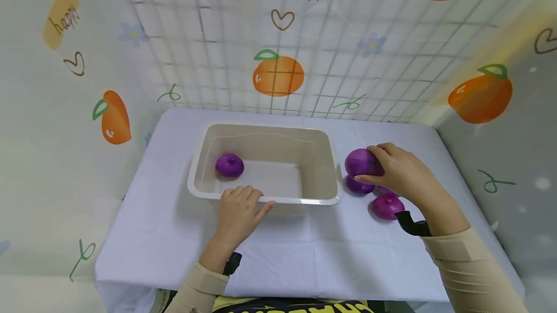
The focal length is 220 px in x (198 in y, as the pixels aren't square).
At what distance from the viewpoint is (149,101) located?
76.7 centimetres

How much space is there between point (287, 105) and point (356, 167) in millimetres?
444

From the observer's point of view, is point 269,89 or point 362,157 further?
point 269,89

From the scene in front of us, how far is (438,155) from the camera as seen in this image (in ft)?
2.517

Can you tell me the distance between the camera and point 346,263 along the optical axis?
540 millimetres

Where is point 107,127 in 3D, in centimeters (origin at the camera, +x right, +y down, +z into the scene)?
(-42.2, -8.1, 50.9)

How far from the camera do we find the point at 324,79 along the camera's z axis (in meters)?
0.680

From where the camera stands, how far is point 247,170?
63.7cm

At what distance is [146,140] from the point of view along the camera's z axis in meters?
0.784

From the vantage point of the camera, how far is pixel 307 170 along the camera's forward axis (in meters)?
0.649

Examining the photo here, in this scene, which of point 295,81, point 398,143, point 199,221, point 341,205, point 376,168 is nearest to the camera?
point 376,168

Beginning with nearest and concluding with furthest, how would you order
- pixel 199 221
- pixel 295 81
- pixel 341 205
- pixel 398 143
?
1. pixel 199 221
2. pixel 341 205
3. pixel 295 81
4. pixel 398 143

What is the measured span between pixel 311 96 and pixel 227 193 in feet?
1.603

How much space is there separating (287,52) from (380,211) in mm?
531

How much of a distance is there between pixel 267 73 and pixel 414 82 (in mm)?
444

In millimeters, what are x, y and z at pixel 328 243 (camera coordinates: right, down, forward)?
(124, 243, 563)

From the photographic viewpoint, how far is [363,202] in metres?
0.640

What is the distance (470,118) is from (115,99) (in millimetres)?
1045

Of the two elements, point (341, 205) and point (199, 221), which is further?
point (341, 205)

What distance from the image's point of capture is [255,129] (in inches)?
23.75

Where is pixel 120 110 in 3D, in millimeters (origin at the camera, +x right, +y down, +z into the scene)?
(-434, -140, 571)

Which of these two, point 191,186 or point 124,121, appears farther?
point 124,121

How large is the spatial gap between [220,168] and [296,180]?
0.221 metres
